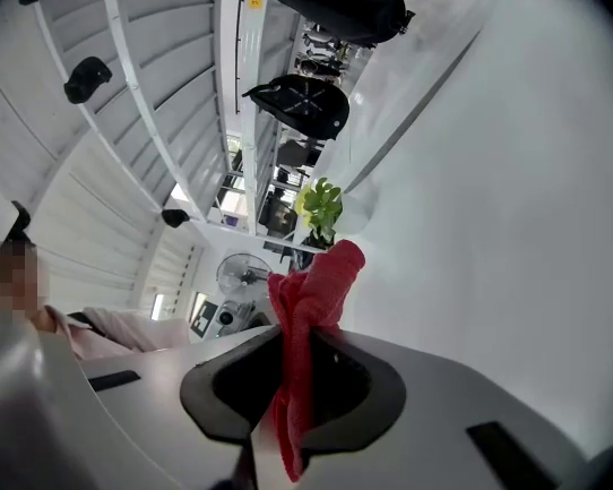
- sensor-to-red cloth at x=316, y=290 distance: 10.6 cm
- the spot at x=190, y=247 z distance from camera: 379.9 cm
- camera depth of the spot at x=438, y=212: 18.9 cm
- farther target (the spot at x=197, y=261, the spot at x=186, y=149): the spot at x=197, y=261
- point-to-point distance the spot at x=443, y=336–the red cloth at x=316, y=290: 15.5 cm
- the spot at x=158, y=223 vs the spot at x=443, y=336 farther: the spot at x=158, y=223
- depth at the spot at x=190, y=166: 84.0 cm
